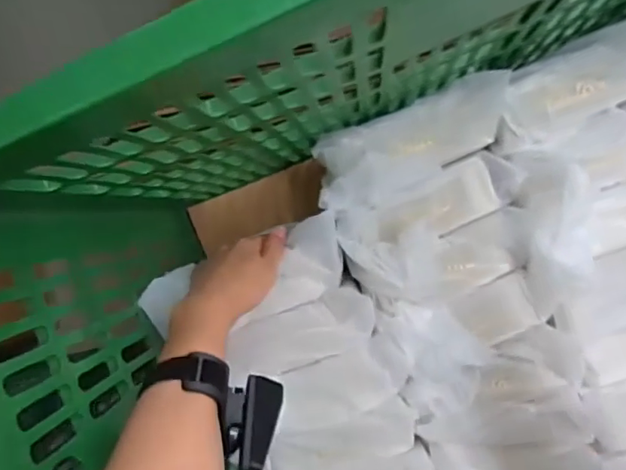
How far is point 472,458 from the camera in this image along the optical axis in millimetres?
500

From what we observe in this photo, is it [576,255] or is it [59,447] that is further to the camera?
[576,255]

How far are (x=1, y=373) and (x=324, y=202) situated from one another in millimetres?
304

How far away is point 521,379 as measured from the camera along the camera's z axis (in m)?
0.502

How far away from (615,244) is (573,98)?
0.132 meters

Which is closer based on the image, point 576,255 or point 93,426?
point 93,426

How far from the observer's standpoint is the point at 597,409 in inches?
19.52

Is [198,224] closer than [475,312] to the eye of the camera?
No

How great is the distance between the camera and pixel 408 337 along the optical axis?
480 mm

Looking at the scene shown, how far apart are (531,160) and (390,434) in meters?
0.284

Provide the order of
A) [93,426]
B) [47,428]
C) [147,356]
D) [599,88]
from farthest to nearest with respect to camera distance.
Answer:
[599,88], [147,356], [93,426], [47,428]

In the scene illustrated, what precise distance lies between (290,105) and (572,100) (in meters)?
0.268

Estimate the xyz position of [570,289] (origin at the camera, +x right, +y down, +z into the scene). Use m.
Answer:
(0.222, 0.047, 0.476)

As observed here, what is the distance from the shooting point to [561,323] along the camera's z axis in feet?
1.616

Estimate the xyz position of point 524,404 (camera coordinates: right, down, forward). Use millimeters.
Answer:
(193, 156, 503)

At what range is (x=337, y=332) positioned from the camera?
513mm

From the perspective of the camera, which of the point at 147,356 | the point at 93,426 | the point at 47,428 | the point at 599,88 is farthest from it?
the point at 599,88

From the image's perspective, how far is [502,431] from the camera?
0.504 meters

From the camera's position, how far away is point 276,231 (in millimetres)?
518

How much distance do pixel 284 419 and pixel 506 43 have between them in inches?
15.55

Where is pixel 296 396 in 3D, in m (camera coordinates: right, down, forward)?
(-0.017, 0.159, 0.529)

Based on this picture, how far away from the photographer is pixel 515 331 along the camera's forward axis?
50.3cm

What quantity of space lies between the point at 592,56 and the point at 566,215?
0.140m
